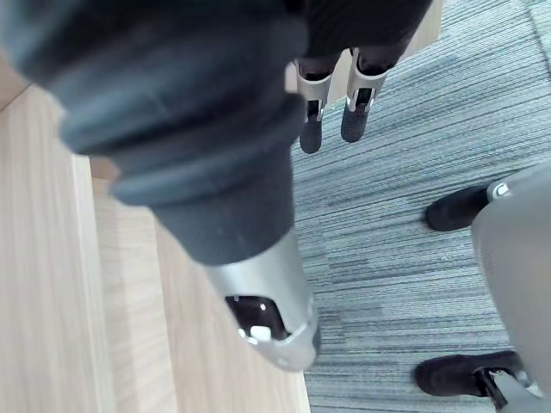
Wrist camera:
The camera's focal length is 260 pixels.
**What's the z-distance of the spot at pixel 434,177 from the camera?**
53 cm

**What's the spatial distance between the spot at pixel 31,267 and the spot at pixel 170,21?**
36 cm

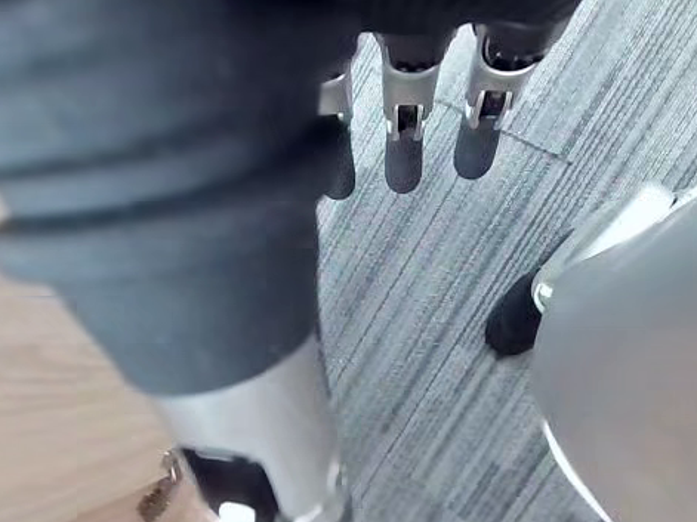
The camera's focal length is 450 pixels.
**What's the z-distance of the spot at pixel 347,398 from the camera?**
64 cm

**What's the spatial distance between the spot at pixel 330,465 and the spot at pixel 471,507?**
59 cm

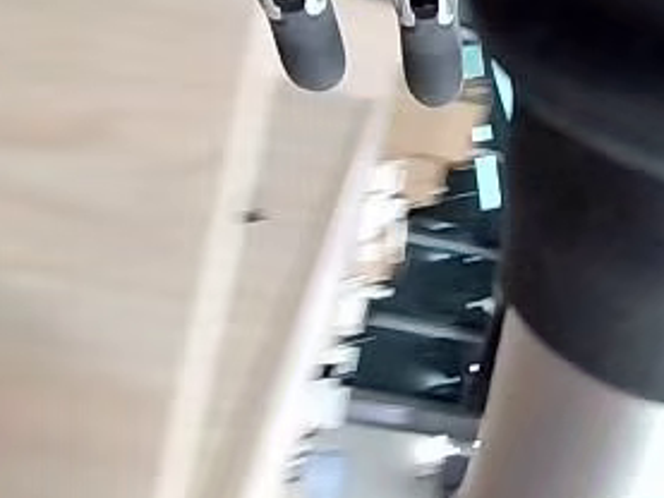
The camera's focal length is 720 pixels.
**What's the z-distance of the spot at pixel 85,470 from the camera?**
27 cm

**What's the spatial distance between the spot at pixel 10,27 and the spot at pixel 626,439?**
20 cm

